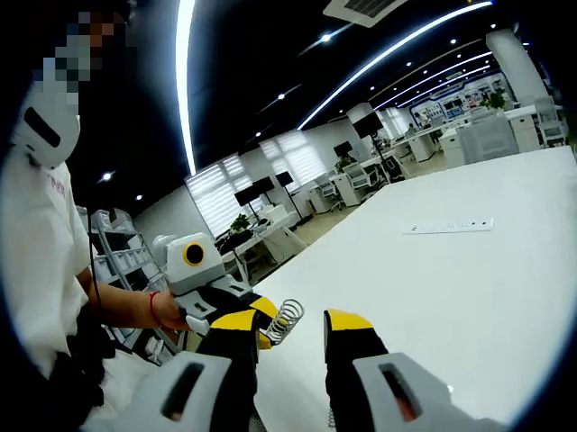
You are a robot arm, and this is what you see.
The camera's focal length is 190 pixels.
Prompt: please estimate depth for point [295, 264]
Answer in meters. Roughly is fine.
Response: It's 0.78 m away.

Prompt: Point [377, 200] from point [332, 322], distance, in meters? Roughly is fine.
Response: Straight line: 1.02 m.

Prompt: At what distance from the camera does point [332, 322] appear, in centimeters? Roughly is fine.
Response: It's roughly 9 cm from the lens.

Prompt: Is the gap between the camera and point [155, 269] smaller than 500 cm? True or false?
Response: true

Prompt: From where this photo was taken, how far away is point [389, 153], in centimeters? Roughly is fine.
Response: Roughly 341 cm.

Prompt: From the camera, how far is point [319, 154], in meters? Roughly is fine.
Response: Maybe 5.64 m.

